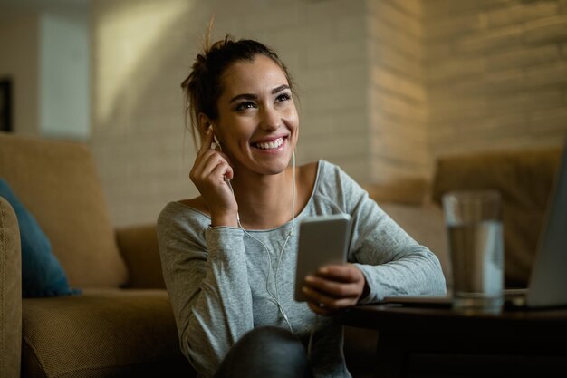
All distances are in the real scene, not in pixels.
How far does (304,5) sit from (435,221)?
4.41 ft

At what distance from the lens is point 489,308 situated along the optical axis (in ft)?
3.04

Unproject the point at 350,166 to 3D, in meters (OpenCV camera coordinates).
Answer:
(0.28, -0.10, 3.28)

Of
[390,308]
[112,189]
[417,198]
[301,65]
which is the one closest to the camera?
[390,308]

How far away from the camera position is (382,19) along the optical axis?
3.38 metres

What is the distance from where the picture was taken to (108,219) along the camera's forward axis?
2.41 m

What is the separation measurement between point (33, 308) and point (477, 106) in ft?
7.69

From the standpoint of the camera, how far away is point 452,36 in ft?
11.4

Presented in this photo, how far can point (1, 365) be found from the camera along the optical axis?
4.78 ft

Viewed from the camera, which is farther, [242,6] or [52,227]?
[242,6]

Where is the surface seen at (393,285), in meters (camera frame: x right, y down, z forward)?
(0.17, 0.15, 1.18)

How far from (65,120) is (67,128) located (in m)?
0.07

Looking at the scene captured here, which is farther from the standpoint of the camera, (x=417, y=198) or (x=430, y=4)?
(x=430, y=4)

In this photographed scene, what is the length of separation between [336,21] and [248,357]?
249 centimetres

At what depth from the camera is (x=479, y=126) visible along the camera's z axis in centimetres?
341

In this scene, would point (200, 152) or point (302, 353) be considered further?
point (200, 152)

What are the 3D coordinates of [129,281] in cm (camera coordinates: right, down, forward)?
(-48, 29, 241)

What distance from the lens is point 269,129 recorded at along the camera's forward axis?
149cm

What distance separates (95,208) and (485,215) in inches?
66.9

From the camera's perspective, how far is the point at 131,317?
1.70 metres

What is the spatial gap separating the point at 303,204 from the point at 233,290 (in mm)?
306

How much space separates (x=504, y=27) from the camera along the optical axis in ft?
10.9

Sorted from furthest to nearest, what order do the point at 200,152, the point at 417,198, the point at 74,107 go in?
the point at 74,107 > the point at 417,198 > the point at 200,152
